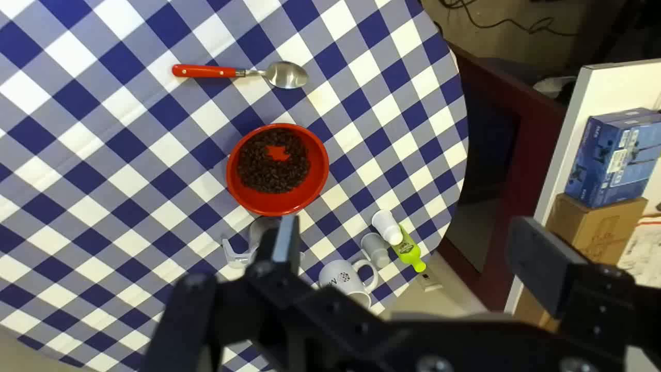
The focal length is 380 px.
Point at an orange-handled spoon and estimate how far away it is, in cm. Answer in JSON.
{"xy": [242, 73], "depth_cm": 55.4}
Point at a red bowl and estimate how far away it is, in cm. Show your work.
Pixel: (304, 192)
Opposite edges: (226, 170), (328, 170)
Apparent size = 328 - 226 = 102 px
Real size: about 16.3 cm
Distance from the camera = focal length * real size / apparent size = 380 * 16.3 / 102 = 60.7 cm
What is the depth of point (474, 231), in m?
1.430
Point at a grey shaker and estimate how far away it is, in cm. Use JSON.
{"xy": [376, 248], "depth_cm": 74.6}
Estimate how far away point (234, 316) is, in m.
0.108
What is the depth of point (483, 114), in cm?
114.9
